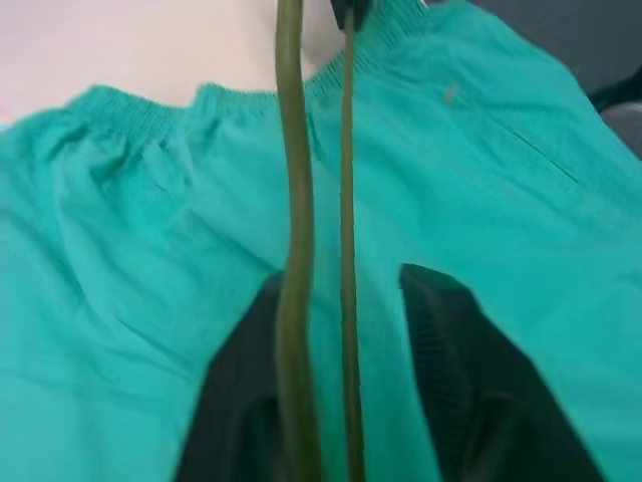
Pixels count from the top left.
camera range to pixel [496, 164] = 7.8 inches.
camera range to pixel [527, 146] = 7.8 inches.
camera range to pixel [259, 252] = 7.0 inches.
camera range to pixel [376, 25] = 8.7 inches.
camera range to pixel [27, 187] = 9.0 inches.
